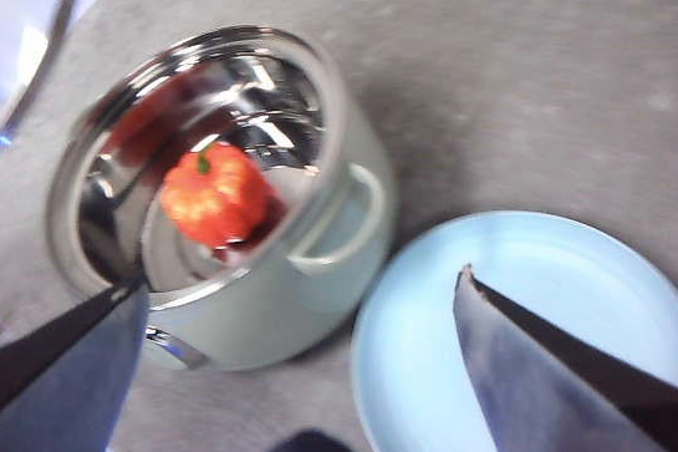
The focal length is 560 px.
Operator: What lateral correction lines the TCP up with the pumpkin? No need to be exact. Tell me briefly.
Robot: Just about 6 centimeters to the left.
